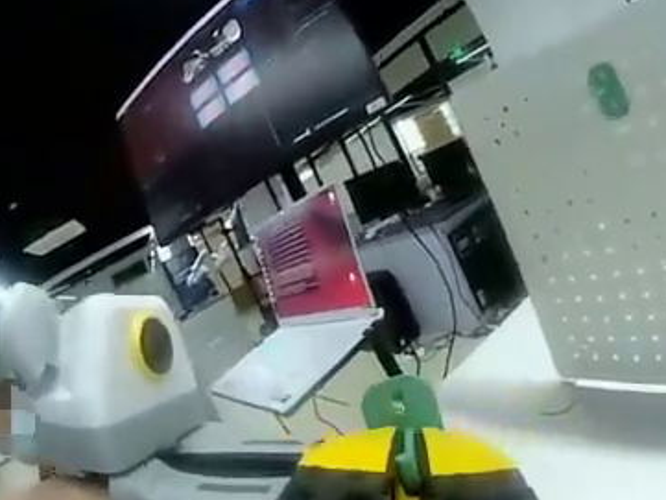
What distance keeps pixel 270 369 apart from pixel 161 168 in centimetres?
47.1

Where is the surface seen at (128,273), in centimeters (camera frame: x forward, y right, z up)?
(541.7, -318.3, -36.5)

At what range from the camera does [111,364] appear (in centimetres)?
11.9

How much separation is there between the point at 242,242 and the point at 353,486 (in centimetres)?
413.1

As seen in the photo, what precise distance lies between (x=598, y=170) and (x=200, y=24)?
715 millimetres

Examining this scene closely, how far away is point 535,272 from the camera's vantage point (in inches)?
14.80

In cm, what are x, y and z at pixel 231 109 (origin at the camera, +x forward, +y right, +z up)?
(65.3, -18.9, 24.7)

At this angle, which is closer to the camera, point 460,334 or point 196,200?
point 196,200

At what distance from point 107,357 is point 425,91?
14.102ft

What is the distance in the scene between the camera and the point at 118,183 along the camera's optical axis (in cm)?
463.7

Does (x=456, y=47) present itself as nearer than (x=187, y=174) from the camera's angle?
No

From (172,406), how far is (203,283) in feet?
15.98

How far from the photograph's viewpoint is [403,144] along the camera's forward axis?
4.51 m

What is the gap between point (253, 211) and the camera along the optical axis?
4655mm

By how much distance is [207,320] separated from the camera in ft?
13.40

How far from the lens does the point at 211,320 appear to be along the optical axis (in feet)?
13.48

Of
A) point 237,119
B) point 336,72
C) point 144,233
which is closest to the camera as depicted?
point 336,72

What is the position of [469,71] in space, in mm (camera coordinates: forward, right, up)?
(3306, 1258, 1740)

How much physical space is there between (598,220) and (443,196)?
3.05 metres

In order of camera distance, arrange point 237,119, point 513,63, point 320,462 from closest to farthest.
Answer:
point 320,462, point 513,63, point 237,119

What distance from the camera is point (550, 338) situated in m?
0.39

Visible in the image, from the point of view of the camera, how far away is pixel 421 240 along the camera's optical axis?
2362mm

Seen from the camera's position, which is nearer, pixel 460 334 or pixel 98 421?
pixel 98 421
